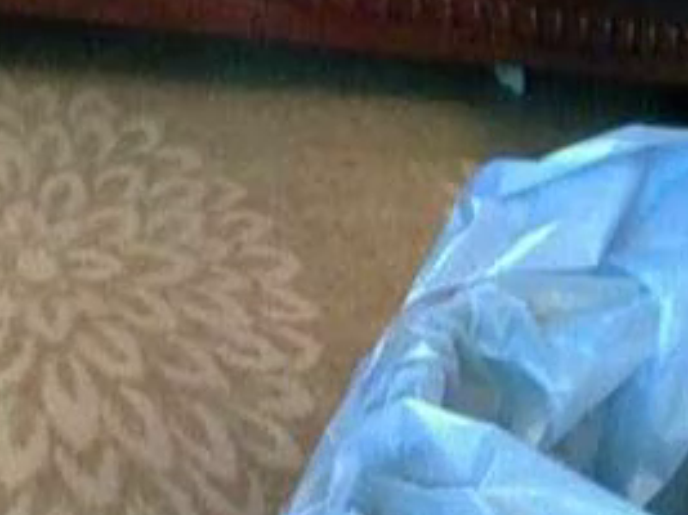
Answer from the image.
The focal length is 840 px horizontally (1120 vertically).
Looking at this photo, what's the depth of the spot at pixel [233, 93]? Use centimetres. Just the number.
88.4
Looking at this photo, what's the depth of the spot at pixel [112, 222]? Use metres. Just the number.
0.674
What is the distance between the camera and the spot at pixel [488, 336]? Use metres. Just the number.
0.226
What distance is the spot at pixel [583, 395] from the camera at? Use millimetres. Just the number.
232
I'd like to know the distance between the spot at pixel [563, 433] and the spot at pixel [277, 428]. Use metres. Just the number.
0.376
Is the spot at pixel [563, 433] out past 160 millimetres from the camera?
Yes
